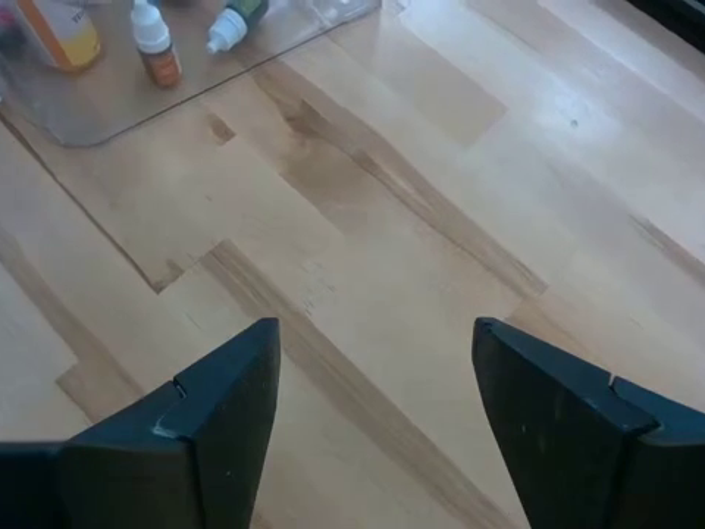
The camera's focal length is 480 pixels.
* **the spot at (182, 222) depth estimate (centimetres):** 24.0
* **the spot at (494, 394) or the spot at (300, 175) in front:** spot at (494, 394)
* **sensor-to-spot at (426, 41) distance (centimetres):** 30.0
